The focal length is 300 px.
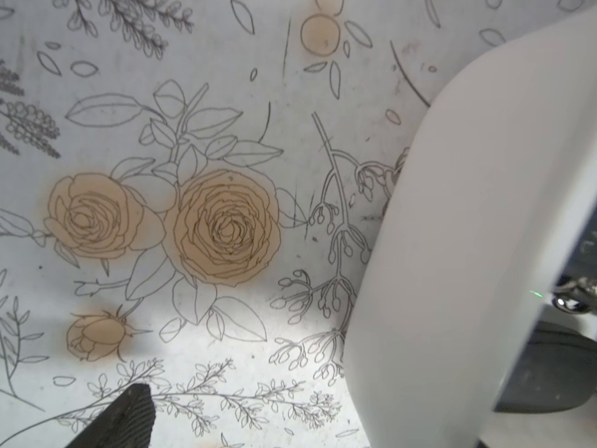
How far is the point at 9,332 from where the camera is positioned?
3.58 inches

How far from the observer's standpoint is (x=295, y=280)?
0.378ft

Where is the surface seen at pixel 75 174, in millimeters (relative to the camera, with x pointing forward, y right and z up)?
(86, -68, 14)

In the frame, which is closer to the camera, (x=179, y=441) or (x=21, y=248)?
(x=21, y=248)

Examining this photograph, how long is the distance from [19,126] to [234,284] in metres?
0.08

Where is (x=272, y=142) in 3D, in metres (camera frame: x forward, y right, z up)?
(0.100, -0.009, 0.025)

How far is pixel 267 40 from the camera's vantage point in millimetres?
92

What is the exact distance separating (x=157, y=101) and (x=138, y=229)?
0.126 ft

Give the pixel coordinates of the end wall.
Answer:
(462, 230)

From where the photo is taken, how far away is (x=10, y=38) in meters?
0.07

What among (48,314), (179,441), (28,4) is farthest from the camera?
(179,441)

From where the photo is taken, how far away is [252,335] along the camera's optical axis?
4.58 inches

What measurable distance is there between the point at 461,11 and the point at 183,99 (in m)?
0.09

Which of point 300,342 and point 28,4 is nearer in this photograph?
point 28,4

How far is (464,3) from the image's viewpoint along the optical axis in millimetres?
105

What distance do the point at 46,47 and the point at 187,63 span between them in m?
0.04

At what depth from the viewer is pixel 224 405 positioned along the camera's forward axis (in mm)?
121

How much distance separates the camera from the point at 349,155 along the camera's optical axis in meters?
0.11
